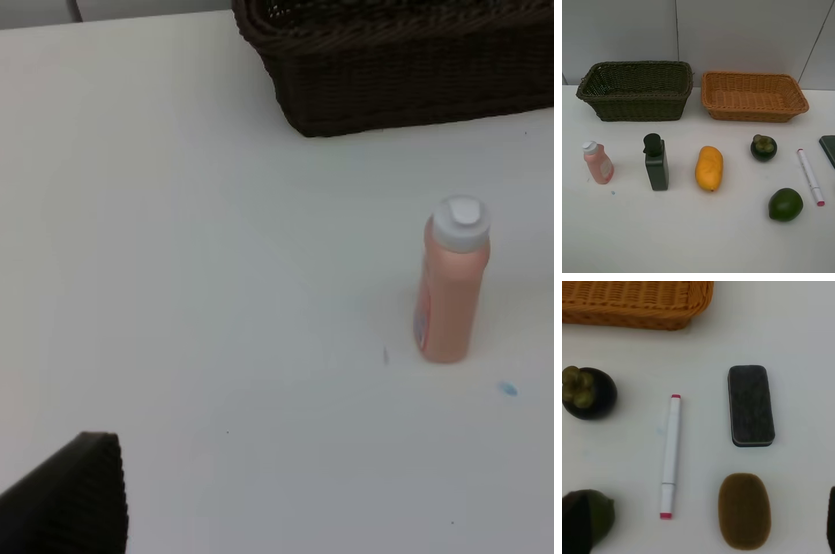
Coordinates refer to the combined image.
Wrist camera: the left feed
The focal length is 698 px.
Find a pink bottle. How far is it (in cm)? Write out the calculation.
Pixel: (454, 283)
Opposite edges: (421, 275), (480, 283)
Apparent span = sqrt((480 - 421)^2 + (283 - 275)^2) = 60 px
Actual span ≈ 3.2 cm
Depth = focal length * actual span / apparent span = 698 * 3.2 / 60 = 37.2 cm
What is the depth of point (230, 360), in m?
0.430
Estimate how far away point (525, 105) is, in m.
0.569
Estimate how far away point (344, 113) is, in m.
0.545
